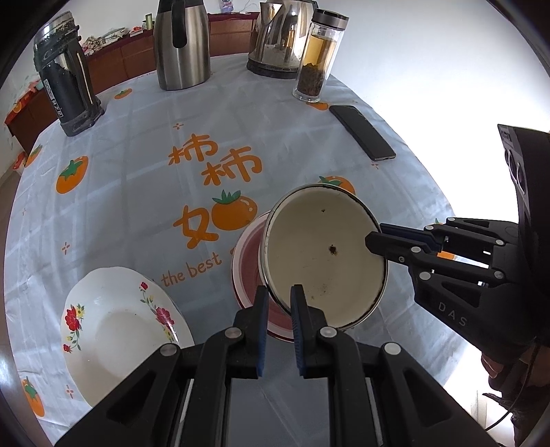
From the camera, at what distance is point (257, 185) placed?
279mm

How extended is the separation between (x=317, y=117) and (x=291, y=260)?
32.8 cm

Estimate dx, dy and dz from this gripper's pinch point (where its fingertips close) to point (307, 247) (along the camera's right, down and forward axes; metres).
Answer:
(0.026, -0.026, 0.050)

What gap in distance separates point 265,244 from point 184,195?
0.606ft

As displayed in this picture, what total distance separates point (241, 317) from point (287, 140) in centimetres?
30.4

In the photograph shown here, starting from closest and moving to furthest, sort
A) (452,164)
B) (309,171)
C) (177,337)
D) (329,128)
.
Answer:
(177,337), (309,171), (329,128), (452,164)

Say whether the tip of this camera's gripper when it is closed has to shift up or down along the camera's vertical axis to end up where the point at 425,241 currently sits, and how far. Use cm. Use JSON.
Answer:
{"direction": "up", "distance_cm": 3.2}

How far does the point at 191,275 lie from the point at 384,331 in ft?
0.809

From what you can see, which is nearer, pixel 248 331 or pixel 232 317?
pixel 248 331

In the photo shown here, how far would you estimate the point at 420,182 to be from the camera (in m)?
0.349

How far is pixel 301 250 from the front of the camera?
178 mm

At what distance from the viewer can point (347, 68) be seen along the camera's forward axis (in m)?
1.417

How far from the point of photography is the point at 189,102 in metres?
0.341

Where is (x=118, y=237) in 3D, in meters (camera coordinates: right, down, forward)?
(-0.210, 0.001, 0.221)

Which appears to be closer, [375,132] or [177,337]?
[177,337]

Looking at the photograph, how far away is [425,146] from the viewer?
0.993 metres

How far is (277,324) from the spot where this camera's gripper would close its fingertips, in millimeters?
44

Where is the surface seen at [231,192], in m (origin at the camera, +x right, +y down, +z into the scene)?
(-0.061, -0.058, 0.269)

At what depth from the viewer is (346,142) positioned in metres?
0.349

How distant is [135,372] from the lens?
0.051 metres

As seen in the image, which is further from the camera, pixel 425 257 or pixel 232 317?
pixel 232 317

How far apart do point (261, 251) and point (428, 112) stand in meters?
1.429

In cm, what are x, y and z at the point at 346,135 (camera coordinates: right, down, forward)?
(13.3, -19.5, 35.8)

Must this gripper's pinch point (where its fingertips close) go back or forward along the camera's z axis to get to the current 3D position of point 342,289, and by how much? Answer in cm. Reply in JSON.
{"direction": "forward", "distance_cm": 4.1}

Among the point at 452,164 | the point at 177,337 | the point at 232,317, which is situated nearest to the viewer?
the point at 177,337

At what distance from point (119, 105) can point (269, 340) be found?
1.918 ft

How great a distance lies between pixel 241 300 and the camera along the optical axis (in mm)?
155
